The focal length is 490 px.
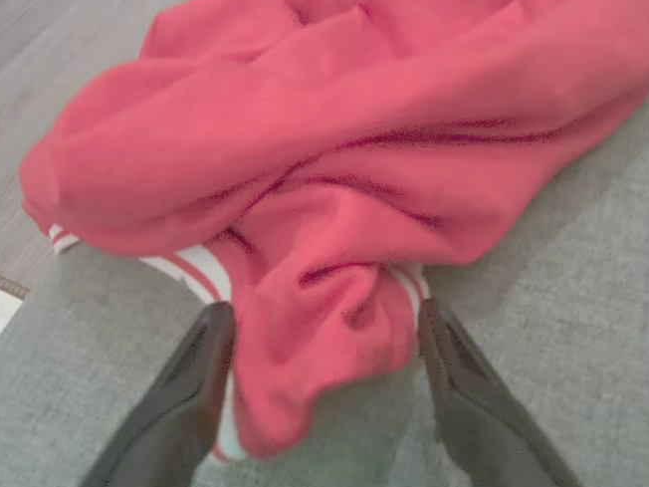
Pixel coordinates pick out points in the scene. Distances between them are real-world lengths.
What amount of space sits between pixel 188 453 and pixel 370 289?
0.052 meters

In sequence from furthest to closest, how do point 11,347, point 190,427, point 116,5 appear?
point 116,5 > point 11,347 > point 190,427

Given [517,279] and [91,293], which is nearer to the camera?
[517,279]

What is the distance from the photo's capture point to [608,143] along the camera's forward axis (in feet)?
0.512

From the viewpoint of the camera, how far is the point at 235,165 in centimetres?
11.8

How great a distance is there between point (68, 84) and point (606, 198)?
91.6 centimetres

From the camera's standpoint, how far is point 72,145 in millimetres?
127

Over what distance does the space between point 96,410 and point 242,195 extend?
0.077 metres

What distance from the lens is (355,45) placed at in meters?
0.150

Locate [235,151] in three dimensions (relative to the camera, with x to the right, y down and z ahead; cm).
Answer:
(-2.1, -2.2, 11.7)

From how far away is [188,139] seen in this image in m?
0.119

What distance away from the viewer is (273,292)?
3.98 inches

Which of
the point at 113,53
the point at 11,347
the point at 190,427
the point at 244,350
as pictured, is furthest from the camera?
the point at 113,53

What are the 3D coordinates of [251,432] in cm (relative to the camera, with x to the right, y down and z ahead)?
(-1.4, 3.7, 9.2)

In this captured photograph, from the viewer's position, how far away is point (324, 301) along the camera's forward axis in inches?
4.06

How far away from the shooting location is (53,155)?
0.129 metres

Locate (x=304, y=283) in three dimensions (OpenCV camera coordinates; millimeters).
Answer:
(-4, 9, 106)

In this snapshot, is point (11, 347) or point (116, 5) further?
point (116, 5)

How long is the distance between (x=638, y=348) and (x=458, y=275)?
4.8 cm

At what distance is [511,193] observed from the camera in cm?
12.6

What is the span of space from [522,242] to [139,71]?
119 millimetres

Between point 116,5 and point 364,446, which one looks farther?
point 116,5

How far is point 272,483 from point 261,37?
0.430 ft
